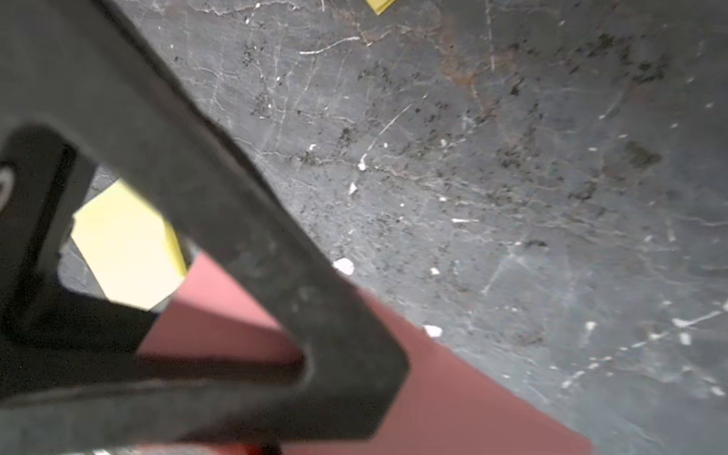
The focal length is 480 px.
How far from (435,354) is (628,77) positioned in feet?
0.619

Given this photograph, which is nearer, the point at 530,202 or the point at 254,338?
the point at 254,338

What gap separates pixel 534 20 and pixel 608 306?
0.401ft

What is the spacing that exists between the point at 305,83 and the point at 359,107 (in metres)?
0.032

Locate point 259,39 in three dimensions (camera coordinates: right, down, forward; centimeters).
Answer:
(-6.0, -9.9, 25.6)

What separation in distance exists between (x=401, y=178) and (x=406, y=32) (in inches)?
2.68

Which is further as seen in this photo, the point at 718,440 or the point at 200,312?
the point at 718,440

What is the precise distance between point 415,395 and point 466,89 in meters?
0.180

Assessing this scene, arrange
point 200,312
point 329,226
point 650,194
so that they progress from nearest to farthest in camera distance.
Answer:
point 200,312 < point 650,194 < point 329,226

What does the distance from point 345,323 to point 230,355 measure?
0.064 feet

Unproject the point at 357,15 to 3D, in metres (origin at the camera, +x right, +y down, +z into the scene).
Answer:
(-0.005, -0.103, 0.245)

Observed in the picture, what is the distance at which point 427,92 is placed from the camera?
24.3cm

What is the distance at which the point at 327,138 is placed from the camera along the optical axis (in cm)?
25.4

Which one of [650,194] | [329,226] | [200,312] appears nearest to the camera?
[200,312]

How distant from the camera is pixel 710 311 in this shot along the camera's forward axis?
23.1 centimetres

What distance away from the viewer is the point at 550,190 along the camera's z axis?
0.237 meters

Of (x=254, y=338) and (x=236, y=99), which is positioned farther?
(x=236, y=99)

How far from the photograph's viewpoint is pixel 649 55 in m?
0.225

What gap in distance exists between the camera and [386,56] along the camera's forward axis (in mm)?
245

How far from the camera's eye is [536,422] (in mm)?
94

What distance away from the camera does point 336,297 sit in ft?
0.227

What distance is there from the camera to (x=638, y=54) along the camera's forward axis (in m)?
0.226

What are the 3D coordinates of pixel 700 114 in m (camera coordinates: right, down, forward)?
(0.132, -0.044, 0.224)
